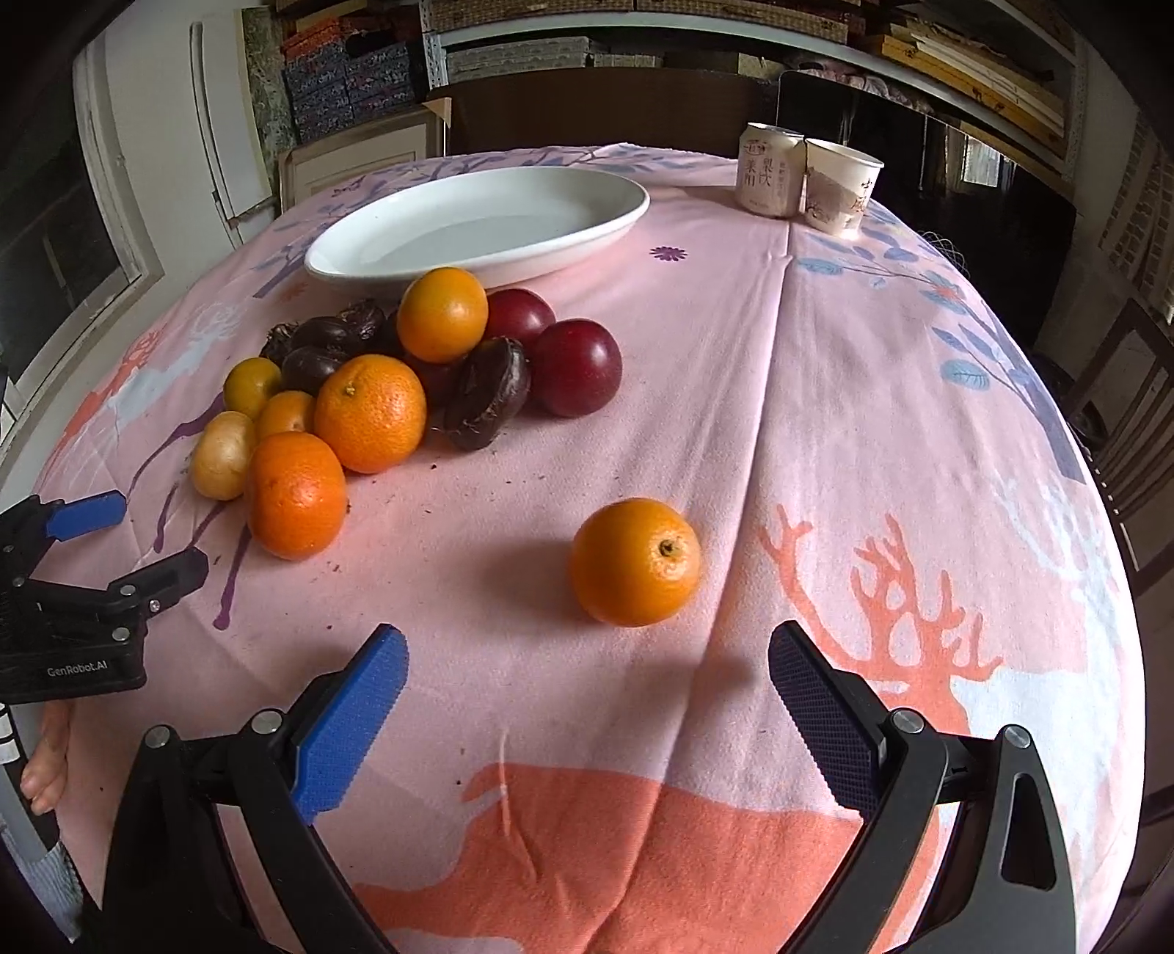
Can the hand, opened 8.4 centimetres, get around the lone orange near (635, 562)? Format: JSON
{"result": true}
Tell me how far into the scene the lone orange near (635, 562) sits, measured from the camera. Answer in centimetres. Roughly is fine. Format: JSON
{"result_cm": 11}
